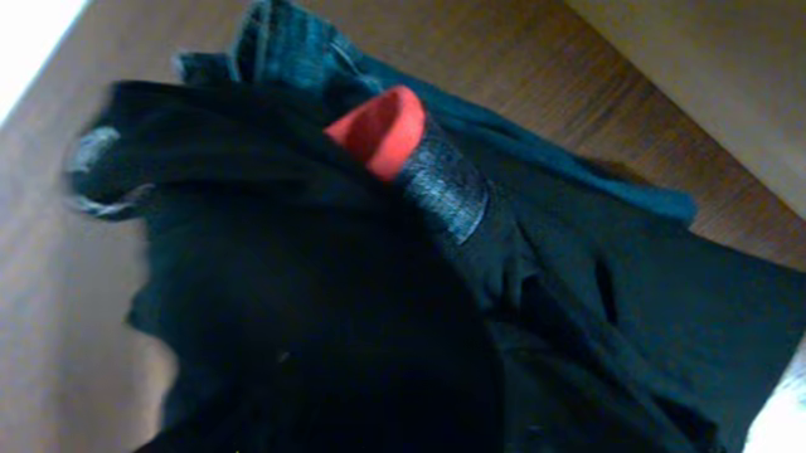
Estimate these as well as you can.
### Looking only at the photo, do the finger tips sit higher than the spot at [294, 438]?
yes

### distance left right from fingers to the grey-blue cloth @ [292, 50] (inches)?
2.6 to the left

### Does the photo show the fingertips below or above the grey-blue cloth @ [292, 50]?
below

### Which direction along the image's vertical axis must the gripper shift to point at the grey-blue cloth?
up

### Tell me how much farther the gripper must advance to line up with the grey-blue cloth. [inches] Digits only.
7.9

